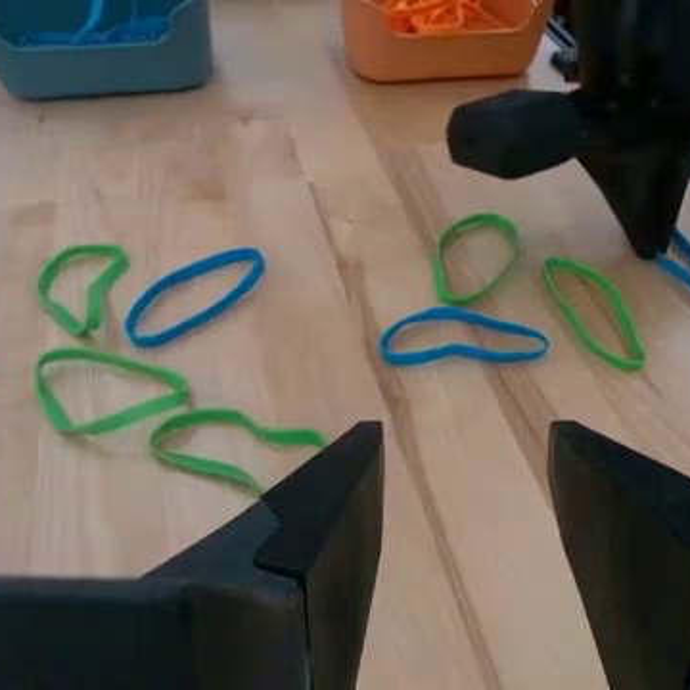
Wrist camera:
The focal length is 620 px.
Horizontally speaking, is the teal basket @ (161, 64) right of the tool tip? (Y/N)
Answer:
N
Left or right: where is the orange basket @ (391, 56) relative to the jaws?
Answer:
left
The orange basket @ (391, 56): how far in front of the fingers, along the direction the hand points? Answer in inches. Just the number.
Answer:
14.6
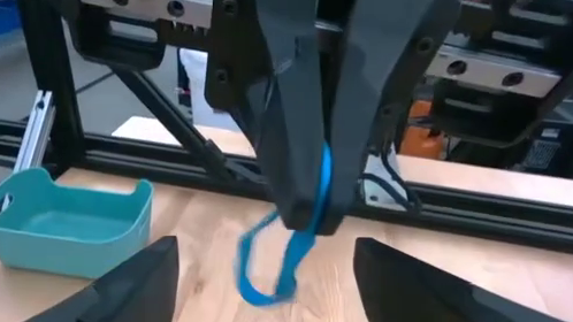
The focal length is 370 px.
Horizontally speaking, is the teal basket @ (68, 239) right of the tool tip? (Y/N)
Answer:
N
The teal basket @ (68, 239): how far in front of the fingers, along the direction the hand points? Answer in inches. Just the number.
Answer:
7.0
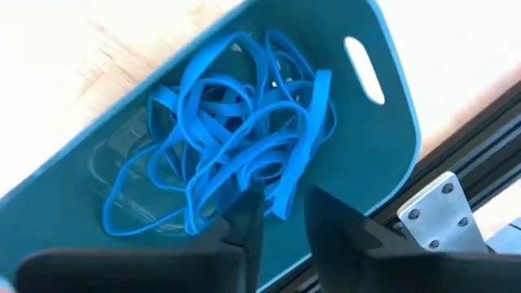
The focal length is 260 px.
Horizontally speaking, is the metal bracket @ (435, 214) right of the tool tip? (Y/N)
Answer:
Y
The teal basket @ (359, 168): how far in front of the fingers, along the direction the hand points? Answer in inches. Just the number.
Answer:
1.1
